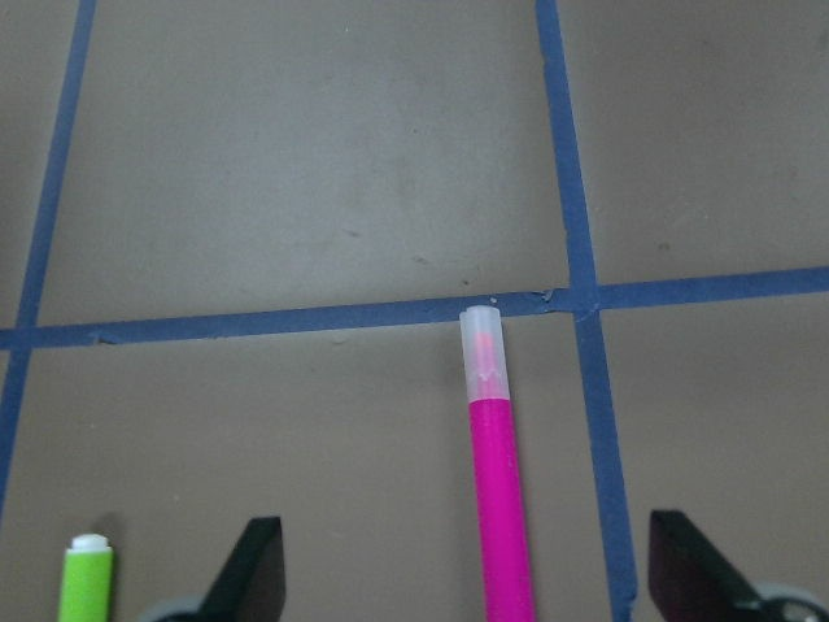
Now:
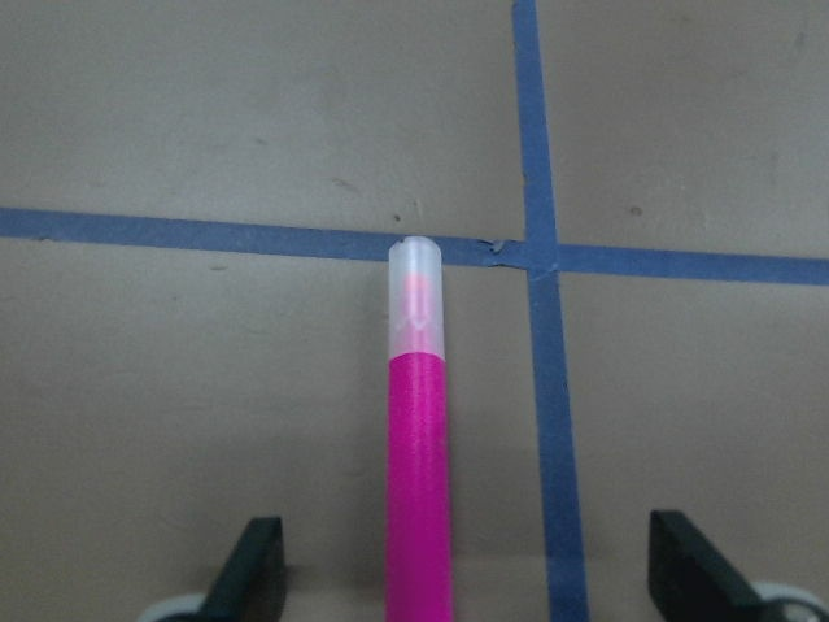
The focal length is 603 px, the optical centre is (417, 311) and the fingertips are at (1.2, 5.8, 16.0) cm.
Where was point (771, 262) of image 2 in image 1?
[791, 275]
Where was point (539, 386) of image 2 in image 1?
[590, 413]
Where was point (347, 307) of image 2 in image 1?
[435, 362]
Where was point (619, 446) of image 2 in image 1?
[659, 460]
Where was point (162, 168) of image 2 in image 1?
[287, 268]
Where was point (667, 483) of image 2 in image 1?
[702, 492]
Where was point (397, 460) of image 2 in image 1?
[482, 488]
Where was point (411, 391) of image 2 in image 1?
[485, 432]
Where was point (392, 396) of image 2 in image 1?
[473, 435]
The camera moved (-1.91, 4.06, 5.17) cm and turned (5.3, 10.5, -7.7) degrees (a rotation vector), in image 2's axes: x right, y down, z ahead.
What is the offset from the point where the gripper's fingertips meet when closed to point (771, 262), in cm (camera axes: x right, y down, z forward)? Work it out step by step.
In image 1: (791, 275)
Lens distortion: small
With the camera's turn undone = (791, 275) rotated by (-5.3, -10.5, 7.7) degrees = (651, 371)
Parallax in x = 651 - 771 = -120 px
Pixels from centre = 651 - 417 = 234 px
Depth = (focal length * move right - pixels from centre * move ahead) / parallax = (603 * (-1.91) - 234 * 5.17) / (-120) = (-1151.73 - 1209.78) / (-120) = -2361.51 / (-120) = 19.7 cm
Right of the camera = (x - centre x) * depth / focal length = (771 - 417) * 19.7 / 603 = 11.6 cm
Down from the camera = (y - centre y) * depth / focal length = (262 - 311) * 19.7 / 603 = -1.6 cm
From the fingertips = (right, down, depth) - fingertips = (11.6, -1.6, 19.7) - (1.2, 5.8, 16.0) = (10.4, -7.4, 3.7) cm
Is that point where the fingertips would close? no
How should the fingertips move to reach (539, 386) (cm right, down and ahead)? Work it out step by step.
In image 1: (590, 413)
Lens distortion: small
With the camera's turn undone = (590, 413) rotated by (-5.3, -10.5, 7.7) degrees = (459, 482)
Parallax in y = 482 - 386 = 96 px
Pixels from centre = 482 - 311 = 171 px
Depth = (focal length * move down - pixels from centre * move ahead) / parallax = (603 * 4.06 - 171 * 5.17) / 96 = (2448.18 - 884.07) / 96 = 1564.11 / 96 = 16.3 cm
Right of the camera = (x - centre x) * depth / focal length = (539 - 417) * 16.3 / 603 = 3.3 cm
Down from the camera = (y - centre y) * depth / focal length = (386 - 311) * 16.3 / 603 = 2.0 cm
From the fingertips = (right, down, depth) - fingertips = (3.3, 2.0, 16.3) - (1.2, 5.8, 16.0) = (2.1, -3.8, 0.3) cm
Is that point where the fingertips would close? no
